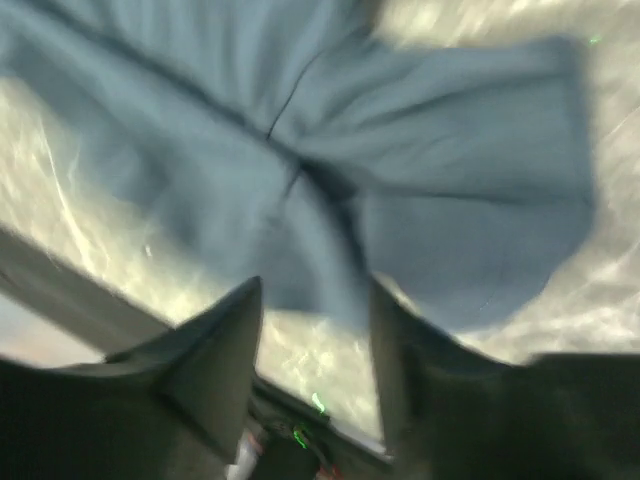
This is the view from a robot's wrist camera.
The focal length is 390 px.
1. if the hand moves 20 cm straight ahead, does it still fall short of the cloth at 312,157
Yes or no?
no
